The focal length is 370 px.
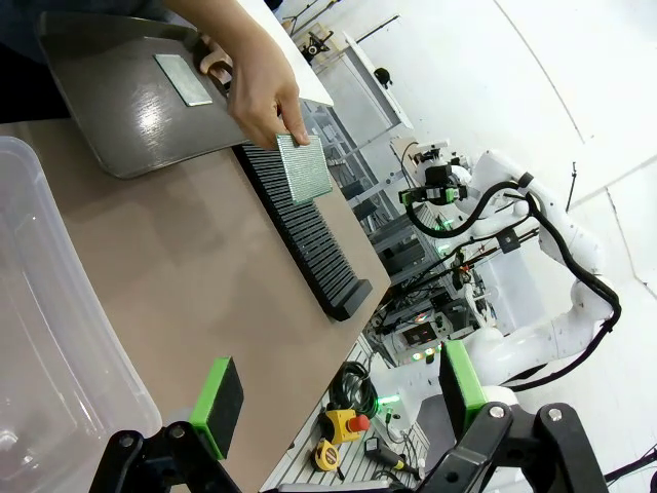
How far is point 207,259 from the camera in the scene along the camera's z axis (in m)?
0.570

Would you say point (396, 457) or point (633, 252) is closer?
point (396, 457)

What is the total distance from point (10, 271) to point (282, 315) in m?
0.458

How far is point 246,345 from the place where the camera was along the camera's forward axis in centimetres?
55.6

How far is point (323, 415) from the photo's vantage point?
80.8 centimetres

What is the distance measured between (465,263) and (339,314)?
2174 mm

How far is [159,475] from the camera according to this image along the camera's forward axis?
0.292 ft

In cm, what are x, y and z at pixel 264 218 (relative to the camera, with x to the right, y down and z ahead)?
(-13.0, -6.8, 74.9)

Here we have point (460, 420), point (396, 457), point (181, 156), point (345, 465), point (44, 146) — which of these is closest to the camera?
point (460, 420)

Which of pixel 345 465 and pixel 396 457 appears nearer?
pixel 345 465

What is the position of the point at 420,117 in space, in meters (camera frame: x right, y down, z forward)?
(1.048, -1.527, 3.965)

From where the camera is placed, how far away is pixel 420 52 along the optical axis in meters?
3.697

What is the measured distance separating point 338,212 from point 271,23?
1002 millimetres

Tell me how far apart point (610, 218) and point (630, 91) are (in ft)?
5.073

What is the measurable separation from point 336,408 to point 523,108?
3.949m

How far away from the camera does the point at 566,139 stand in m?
3.452

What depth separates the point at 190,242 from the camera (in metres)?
0.551

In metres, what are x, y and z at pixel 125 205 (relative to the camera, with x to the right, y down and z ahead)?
(-0.287, -0.065, 0.471)

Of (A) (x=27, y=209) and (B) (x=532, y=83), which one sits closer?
(A) (x=27, y=209)

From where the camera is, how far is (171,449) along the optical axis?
3.51 inches

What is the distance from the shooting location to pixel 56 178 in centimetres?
38.6

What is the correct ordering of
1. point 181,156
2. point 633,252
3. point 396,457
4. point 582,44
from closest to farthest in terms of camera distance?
point 181,156
point 396,457
point 582,44
point 633,252

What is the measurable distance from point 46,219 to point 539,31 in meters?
4.533
